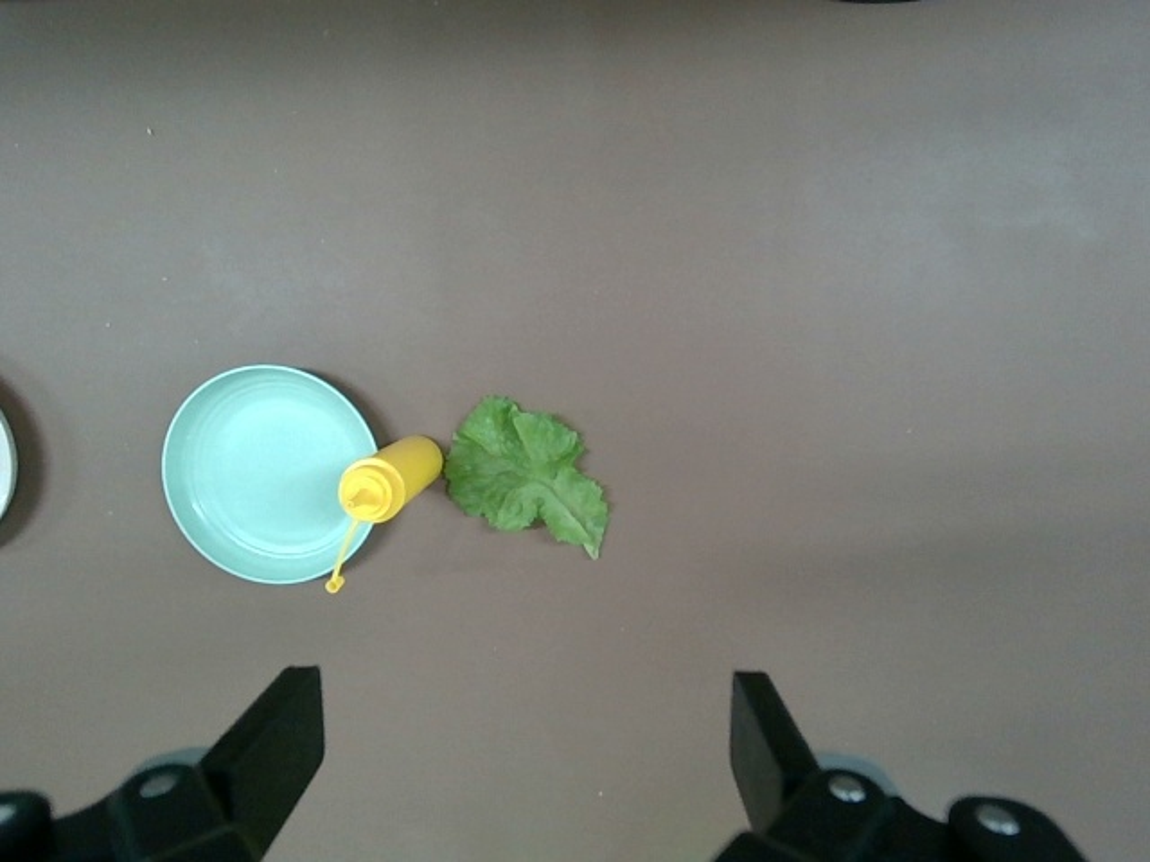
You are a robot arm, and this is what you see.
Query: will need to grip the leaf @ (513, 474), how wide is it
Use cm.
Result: It's about 14 centimeters across.
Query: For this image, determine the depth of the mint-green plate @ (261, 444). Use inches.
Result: 25 inches from the camera.
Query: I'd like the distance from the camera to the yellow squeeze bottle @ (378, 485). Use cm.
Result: 48 centimeters.
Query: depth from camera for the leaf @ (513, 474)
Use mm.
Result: Roughly 624 millimeters from the viewpoint.
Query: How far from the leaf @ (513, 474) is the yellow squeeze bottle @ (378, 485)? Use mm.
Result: Approximately 163 millimeters.
